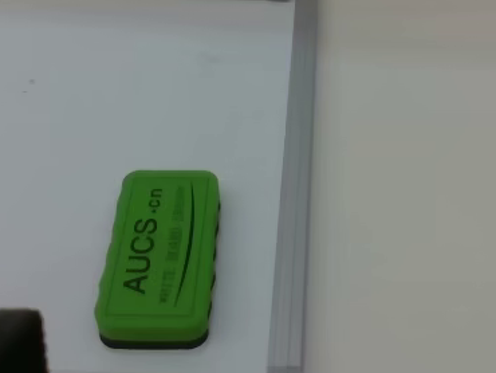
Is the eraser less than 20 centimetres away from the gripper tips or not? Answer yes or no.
No

